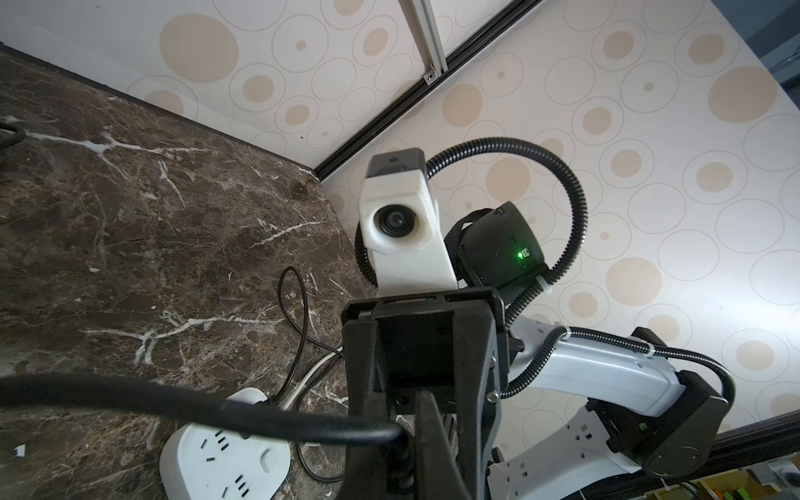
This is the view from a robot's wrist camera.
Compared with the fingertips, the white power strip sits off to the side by 15.7 centimetres to the left.
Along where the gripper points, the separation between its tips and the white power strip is 7.3 centimetres.
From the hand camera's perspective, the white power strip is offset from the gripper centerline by 17.3 centimetres down.
